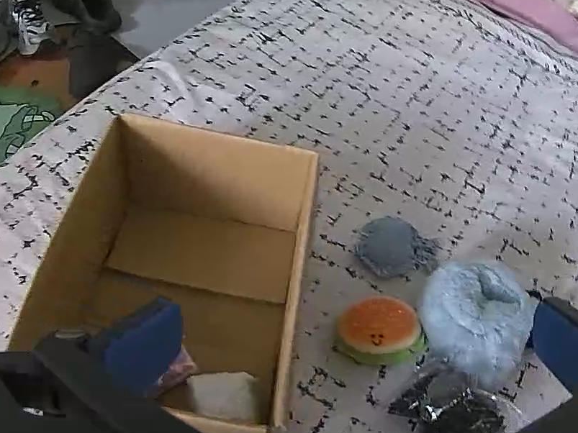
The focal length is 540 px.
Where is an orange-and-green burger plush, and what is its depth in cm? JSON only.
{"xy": [381, 331], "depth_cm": 35.5}
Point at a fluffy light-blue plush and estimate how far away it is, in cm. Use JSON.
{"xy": [474, 321], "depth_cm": 33.4}
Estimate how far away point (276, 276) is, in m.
0.39
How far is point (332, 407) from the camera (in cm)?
33.8
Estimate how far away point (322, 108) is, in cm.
54.3
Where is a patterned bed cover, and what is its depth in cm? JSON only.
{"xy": [511, 126], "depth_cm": 60.0}
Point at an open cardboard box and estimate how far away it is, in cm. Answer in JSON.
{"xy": [193, 227], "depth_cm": 40.2}
